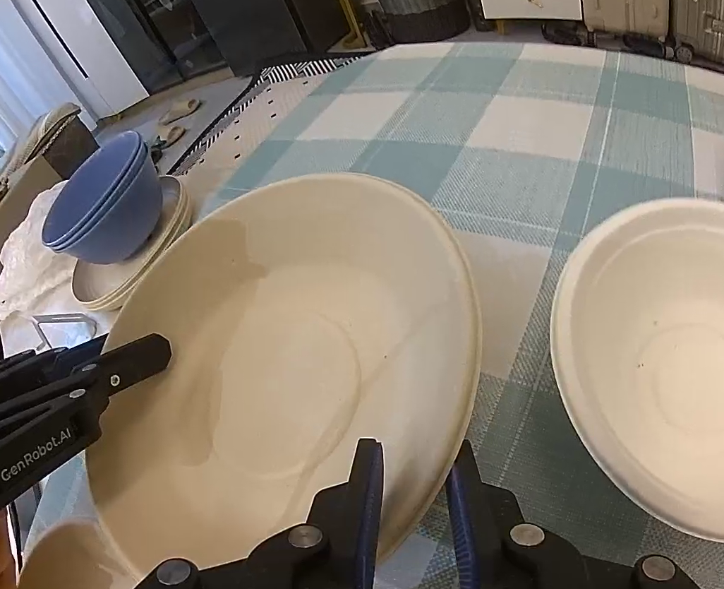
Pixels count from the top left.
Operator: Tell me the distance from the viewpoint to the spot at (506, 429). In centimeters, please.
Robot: Approximately 15.5 cm.
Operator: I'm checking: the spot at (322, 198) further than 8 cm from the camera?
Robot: Yes.
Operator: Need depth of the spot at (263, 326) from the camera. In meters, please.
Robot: Approximately 0.208 m.
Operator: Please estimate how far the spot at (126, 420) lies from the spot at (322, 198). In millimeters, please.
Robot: Approximately 136 mm.
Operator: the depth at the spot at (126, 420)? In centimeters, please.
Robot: Approximately 17.6 cm.
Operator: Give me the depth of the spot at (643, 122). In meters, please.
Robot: Approximately 0.231 m.
